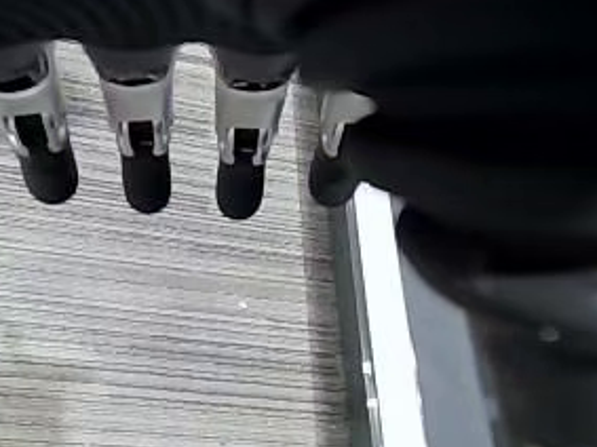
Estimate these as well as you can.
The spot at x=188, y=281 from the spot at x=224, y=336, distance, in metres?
0.07
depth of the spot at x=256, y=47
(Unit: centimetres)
9
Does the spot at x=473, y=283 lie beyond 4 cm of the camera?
yep
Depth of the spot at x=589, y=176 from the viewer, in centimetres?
6
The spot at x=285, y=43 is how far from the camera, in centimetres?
8
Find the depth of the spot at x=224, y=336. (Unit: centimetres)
69
